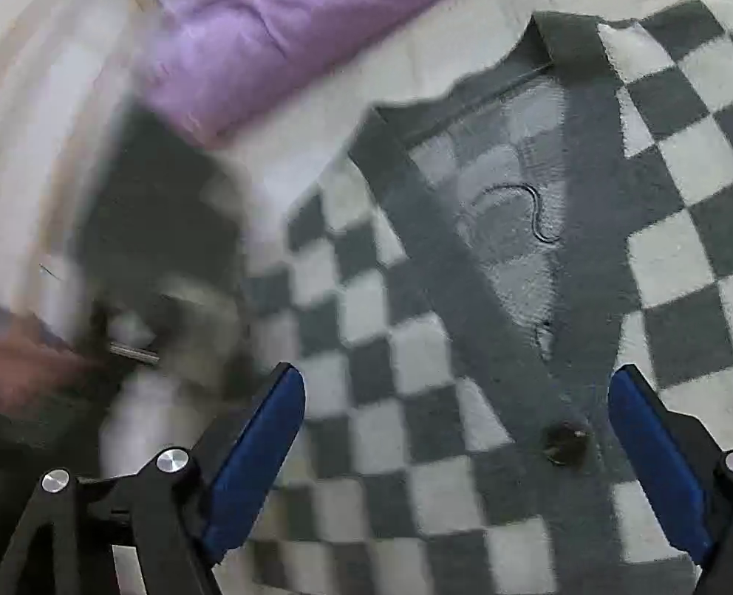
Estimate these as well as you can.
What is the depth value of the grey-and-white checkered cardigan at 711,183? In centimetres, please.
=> 19.4
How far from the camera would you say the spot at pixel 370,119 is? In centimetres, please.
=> 38.7
